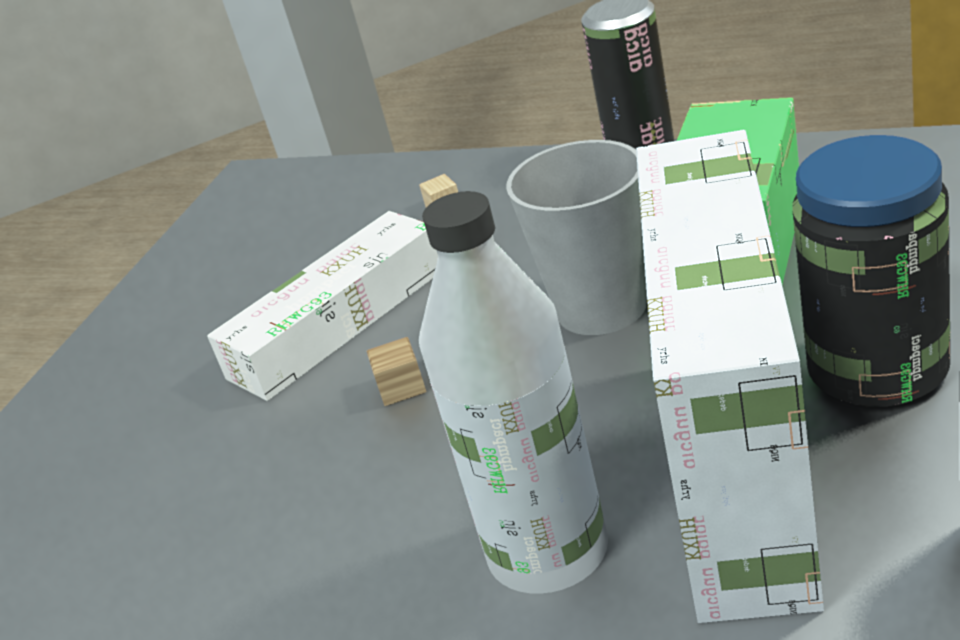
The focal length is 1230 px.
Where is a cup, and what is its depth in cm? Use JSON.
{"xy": [585, 237], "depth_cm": 74.3}
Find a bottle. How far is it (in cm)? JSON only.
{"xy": [508, 405], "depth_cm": 55.7}
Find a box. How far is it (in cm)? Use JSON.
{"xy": [727, 382], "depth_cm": 50.3}
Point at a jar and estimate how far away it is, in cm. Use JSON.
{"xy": [874, 269], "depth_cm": 62.4}
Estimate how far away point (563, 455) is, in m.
0.585
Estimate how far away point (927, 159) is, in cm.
62.7
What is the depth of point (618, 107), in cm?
90.3
